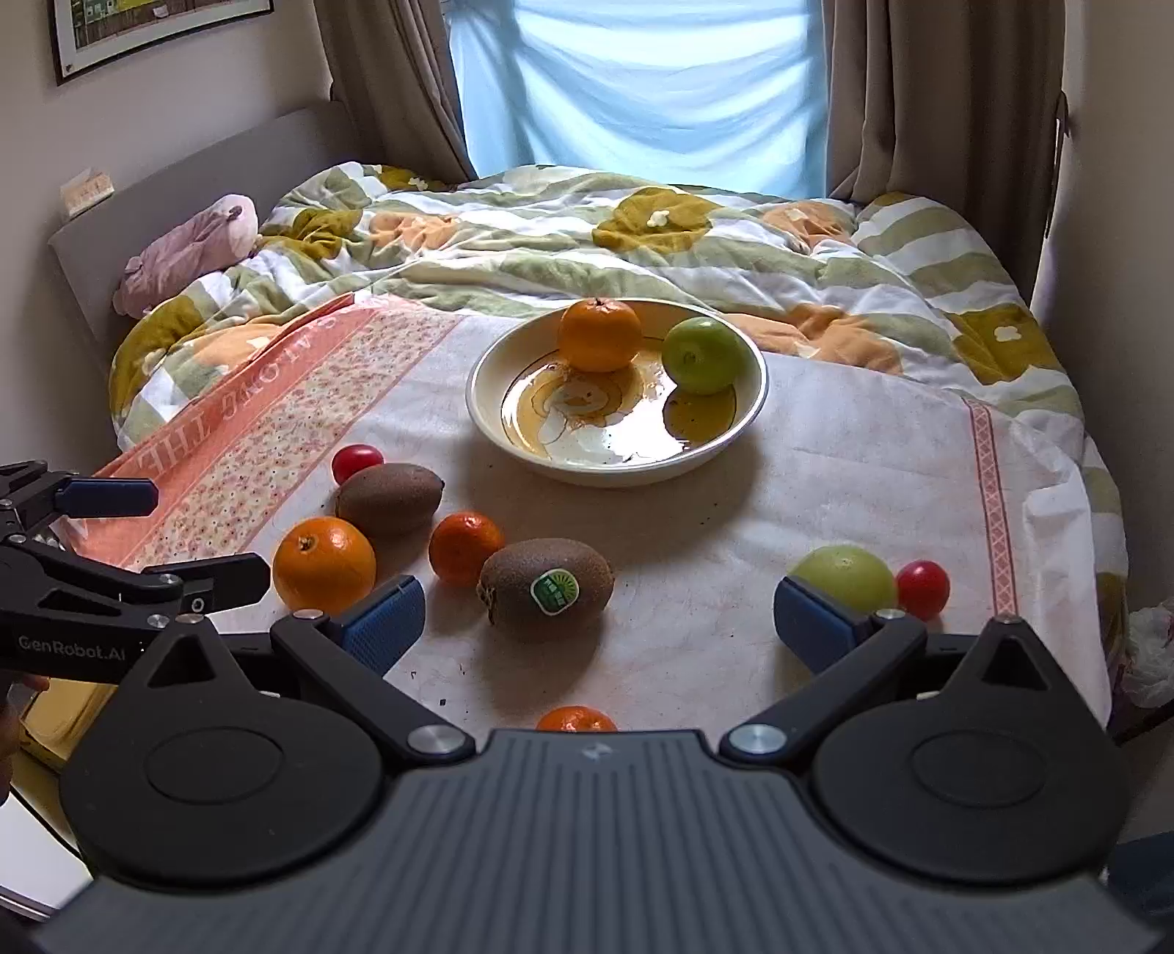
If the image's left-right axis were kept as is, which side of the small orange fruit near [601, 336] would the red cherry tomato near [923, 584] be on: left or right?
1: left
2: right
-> 2: right
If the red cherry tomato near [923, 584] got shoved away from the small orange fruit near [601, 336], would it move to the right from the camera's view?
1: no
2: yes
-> 2: yes
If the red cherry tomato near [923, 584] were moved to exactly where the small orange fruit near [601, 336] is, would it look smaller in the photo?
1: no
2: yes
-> 2: yes
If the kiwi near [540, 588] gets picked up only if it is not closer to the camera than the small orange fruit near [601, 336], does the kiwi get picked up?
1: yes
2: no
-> 2: no
